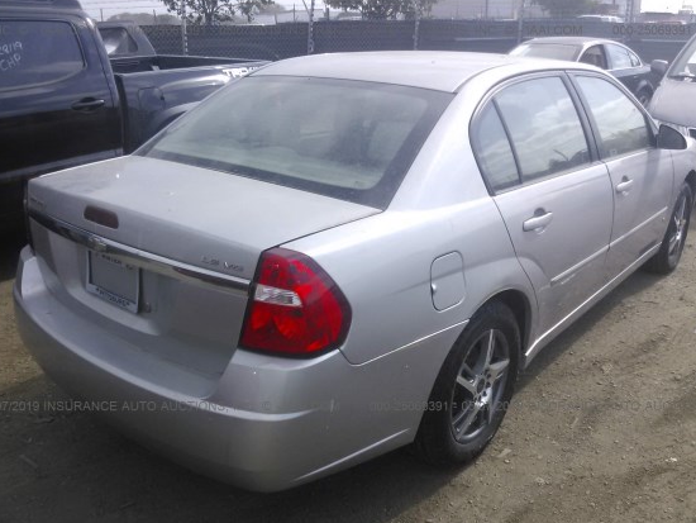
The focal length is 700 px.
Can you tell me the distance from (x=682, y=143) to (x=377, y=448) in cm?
322

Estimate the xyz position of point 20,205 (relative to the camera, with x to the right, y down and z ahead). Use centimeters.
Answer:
(-227, -39, 491)

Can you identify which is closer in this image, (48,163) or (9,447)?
(9,447)

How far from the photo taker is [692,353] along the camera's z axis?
4035 millimetres

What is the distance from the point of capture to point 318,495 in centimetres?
277

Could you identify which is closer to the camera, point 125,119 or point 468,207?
point 468,207

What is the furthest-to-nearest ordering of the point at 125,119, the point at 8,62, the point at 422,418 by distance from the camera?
1. the point at 125,119
2. the point at 8,62
3. the point at 422,418

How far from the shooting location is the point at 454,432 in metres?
2.83

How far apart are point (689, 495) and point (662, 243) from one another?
102 inches

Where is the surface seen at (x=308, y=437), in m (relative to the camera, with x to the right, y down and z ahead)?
(-0.12, 0.55, 2.20)

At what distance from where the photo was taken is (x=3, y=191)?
4791 millimetres

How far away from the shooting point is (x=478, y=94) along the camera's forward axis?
2989 millimetres

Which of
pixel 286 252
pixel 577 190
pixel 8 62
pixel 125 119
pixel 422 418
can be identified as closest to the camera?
pixel 286 252

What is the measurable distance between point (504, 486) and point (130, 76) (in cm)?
451

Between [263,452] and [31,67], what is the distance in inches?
156

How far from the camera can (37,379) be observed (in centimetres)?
360

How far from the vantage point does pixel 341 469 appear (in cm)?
239

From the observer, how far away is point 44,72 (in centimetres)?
507

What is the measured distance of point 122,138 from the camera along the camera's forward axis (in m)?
5.60

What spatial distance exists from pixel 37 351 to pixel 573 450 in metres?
2.30

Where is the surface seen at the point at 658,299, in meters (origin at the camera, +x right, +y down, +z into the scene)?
(2.15, 0.26, 4.82)

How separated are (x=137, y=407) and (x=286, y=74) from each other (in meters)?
1.82
